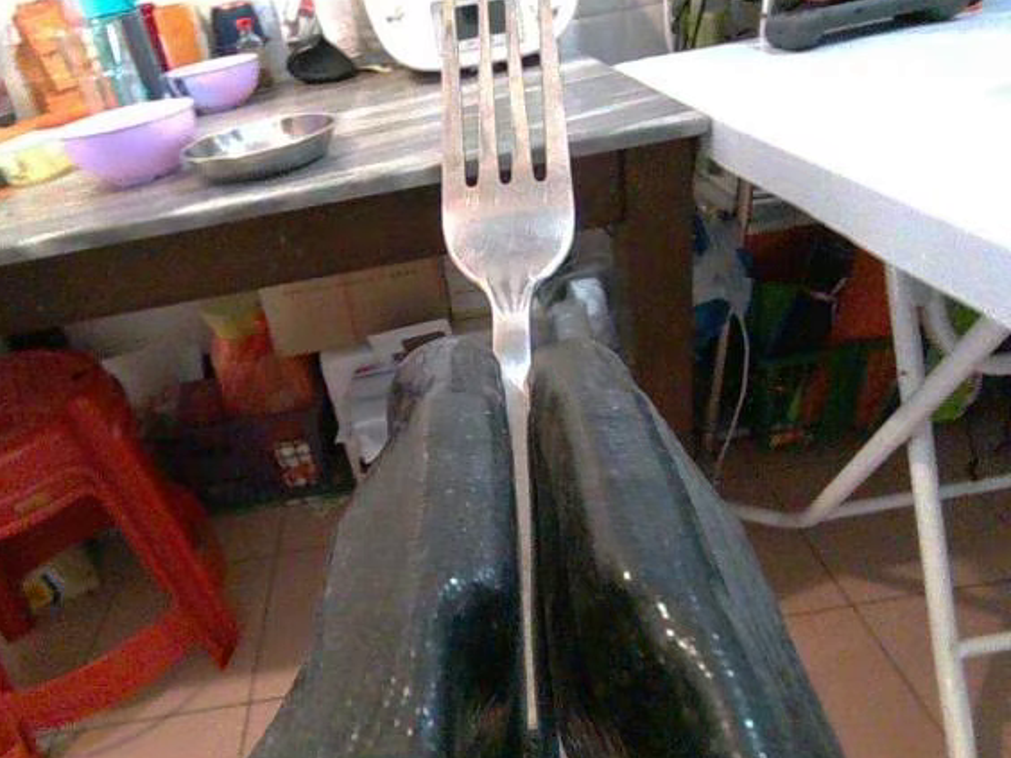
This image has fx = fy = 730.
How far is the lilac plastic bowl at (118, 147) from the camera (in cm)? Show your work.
Real span ≈ 12.2 cm
Edges: (73, 159), (196, 128)
Apparent span = √((196 − 73)² + (159 − 128)²) = 127 px
Distance from the camera = focal length × real span / apparent span = 730 × 12.2 / 127 = 70.1 cm
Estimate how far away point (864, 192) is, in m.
0.44
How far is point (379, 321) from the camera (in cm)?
121.6
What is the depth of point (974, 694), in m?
0.85
